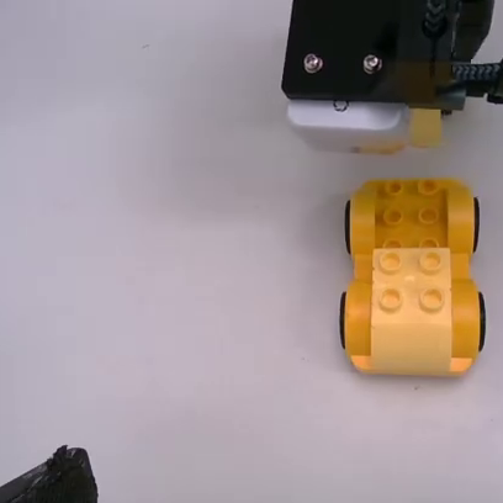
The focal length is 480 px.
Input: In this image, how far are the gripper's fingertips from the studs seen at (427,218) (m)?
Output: The fingertips are 0.154 metres from the studs seen at (427,218).
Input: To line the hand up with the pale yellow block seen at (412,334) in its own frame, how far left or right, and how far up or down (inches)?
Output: To line the gripper up with the pale yellow block seen at (412,334) in its own frame, it should move 1.4 inches right and 0.9 inches down.
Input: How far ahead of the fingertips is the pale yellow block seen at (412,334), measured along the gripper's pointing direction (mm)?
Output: Still 96 millimetres.
